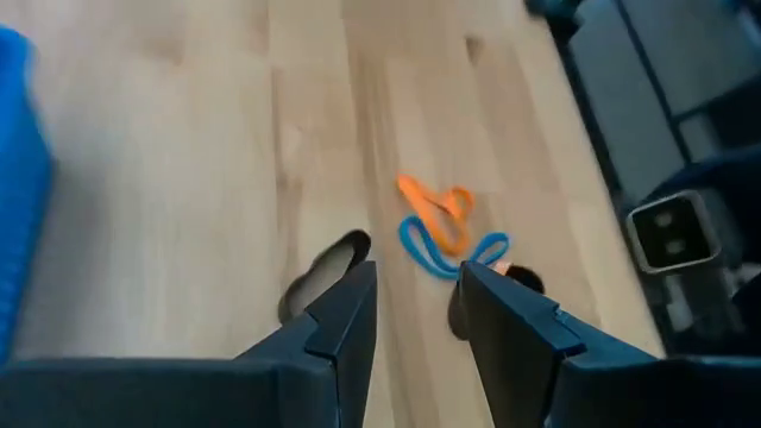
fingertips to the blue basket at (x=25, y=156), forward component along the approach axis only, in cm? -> 4.3 cm or so.
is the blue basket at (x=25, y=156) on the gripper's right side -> No.
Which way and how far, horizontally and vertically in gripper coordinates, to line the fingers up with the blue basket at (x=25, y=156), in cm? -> Shift 14.3 cm to the left and 2.9 cm up.
